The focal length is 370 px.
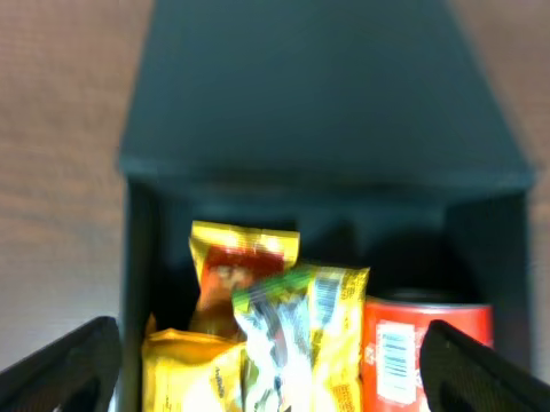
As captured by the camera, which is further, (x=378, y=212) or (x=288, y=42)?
(x=378, y=212)

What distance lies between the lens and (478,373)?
0.070 meters

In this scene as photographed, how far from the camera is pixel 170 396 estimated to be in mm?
181

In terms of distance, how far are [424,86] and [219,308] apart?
0.162 m

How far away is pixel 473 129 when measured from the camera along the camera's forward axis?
0.185 meters

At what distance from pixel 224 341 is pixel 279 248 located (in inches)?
2.42

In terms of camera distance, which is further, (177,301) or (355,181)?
(177,301)

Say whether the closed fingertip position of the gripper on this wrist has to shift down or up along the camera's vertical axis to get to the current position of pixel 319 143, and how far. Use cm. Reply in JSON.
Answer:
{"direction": "up", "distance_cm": 6.2}

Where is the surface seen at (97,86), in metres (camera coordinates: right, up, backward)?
(-0.116, 0.079, -0.241)

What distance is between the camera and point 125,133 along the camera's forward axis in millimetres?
160

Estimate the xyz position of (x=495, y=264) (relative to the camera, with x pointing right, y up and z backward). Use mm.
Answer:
(118, -32, -200)

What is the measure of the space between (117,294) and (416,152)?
19.1 cm

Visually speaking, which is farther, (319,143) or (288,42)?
(288,42)

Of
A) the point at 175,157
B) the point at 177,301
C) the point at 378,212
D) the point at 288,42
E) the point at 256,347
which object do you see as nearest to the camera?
the point at 175,157

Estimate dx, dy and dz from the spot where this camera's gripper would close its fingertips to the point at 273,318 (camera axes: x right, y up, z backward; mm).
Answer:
(2, -23, -92)

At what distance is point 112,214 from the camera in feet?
0.769

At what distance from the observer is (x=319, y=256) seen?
0.246 m

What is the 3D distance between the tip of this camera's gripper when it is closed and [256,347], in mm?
93

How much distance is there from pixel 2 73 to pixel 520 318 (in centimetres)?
33.2

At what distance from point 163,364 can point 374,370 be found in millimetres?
109

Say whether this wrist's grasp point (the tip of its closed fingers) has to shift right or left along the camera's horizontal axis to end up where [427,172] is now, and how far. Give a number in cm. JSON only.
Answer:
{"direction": "right", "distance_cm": 7.3}

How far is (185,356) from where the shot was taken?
0.183 metres

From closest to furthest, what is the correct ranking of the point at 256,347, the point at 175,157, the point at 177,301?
the point at 175,157 → the point at 256,347 → the point at 177,301

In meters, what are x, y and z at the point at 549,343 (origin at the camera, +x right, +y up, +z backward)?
(0.192, -0.097, -0.261)

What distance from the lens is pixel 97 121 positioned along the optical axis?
239mm

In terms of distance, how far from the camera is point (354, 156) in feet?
0.559

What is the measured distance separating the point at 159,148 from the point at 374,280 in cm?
16.4
